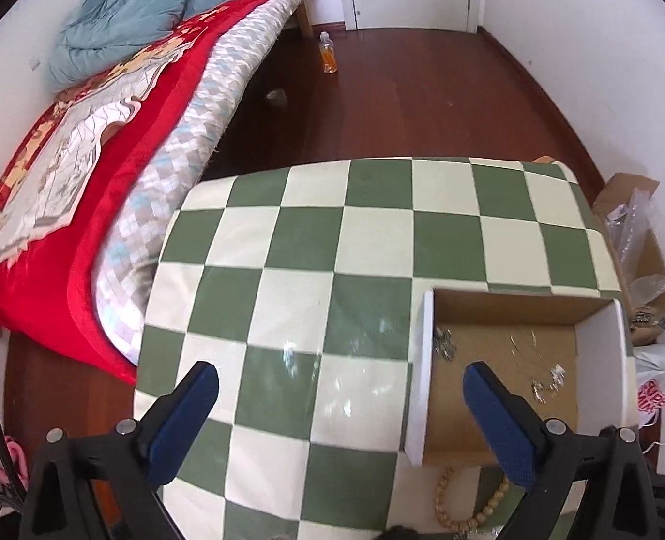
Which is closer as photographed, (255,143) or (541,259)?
(541,259)

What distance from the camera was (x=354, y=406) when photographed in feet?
0.741

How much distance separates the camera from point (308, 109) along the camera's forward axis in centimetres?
109.5

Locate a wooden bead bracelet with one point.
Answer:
(462,505)

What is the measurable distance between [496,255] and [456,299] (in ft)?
0.348

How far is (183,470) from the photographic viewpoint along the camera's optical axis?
214mm

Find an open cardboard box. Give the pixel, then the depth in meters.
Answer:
(421, 374), 0.168 meters

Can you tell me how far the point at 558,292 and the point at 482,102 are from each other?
1.140 metres

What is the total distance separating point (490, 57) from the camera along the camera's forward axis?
1199 mm

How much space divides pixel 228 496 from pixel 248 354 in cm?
14.2

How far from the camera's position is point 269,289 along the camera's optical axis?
11.14 inches

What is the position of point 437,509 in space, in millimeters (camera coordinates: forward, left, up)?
(170, -84, -193)

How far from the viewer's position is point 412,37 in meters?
1.370

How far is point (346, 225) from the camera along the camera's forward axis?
0.302 m

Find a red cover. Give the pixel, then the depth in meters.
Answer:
[100,202], 0.326 meters

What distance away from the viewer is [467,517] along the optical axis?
6.48 inches

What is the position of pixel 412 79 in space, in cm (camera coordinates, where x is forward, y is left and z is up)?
(112.0, -35.7, 87.3)

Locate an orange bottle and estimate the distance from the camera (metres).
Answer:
(329, 53), 1.130 metres

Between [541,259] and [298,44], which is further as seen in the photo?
[298,44]

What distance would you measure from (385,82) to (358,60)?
30.1 centimetres

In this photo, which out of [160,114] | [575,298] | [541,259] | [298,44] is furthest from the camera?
[298,44]
